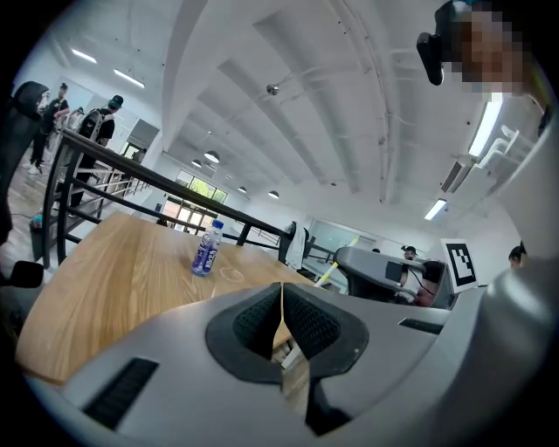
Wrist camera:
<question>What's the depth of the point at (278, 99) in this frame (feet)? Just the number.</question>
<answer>8.5</answer>
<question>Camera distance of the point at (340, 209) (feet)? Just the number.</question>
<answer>17.4</answer>
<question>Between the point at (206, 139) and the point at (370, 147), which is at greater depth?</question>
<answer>point at (206, 139)</answer>
